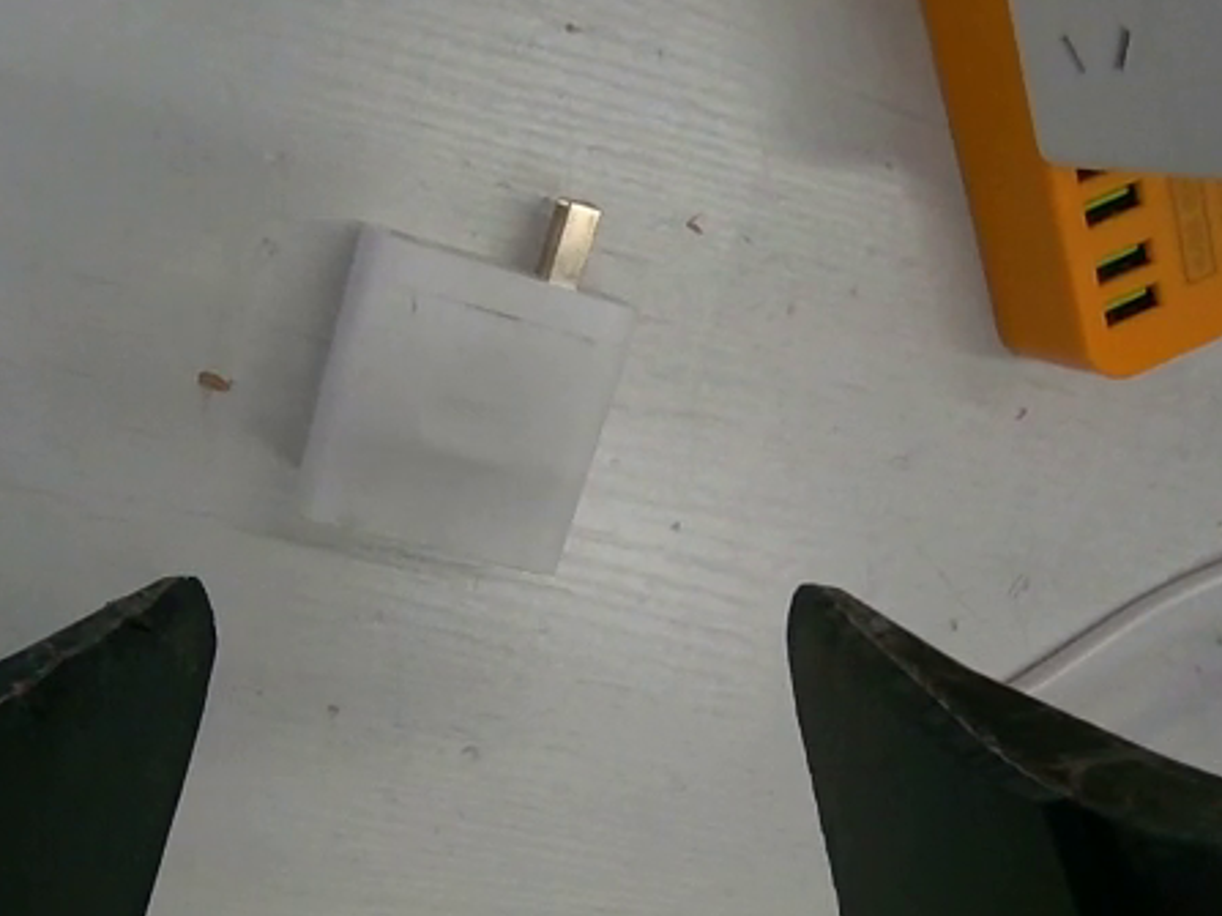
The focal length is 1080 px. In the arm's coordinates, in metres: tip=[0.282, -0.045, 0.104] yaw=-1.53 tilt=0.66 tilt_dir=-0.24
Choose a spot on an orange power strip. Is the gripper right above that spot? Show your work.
Orange power strip: pixel (1116, 272)
Spot straight below the gripper: (444, 500)
Error right in the picture ≈ 0.140 m
Error up in the picture ≈ 0.041 m
Picture right, in the arm's axes = (cos(yaw), sin(yaw)) = (cos(-1.53), sin(-1.53)) = (0.041, -0.999)
Picture up, in the arm's axes = (-sin(yaw), cos(yaw)) = (0.999, 0.041)
Move = error right × picture right + error up × picture up = 0.140 × (0.041, -0.999) + 0.041 × (0.999, 0.041) = (0.047, -0.138) m
New position = tip + move = (0.282, -0.045) + (0.047, -0.138) = (0.329, -0.183) m
Length of the move = √(0.047² + (-0.138)²) = 0.146 m
Lined up (within 0.02 m)? 0.146 ≥ 0.02, so no
